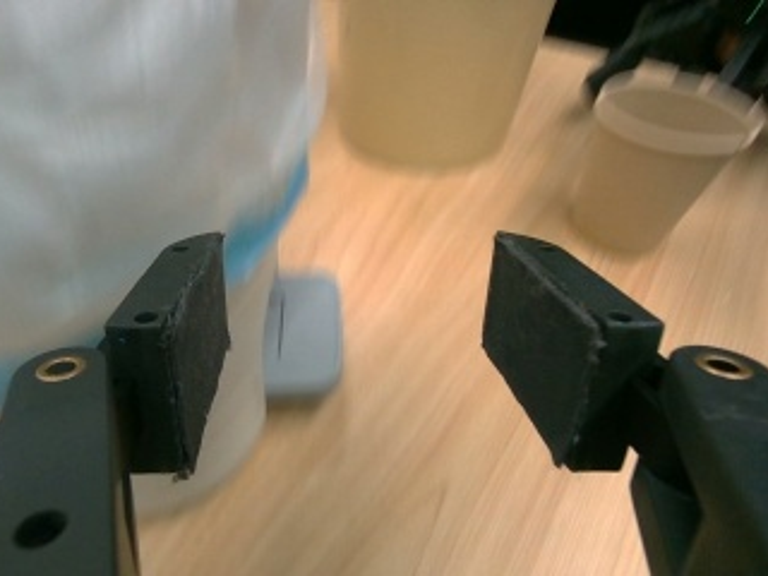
(1) Find the true width of the cup seen at 675,123. (in cm)
Solution: It's about 7.4 cm across.
(2) What's the distance from my viewpoint to the cup seen at 675,123, in cm?
Solution: The depth is 29.9 cm.
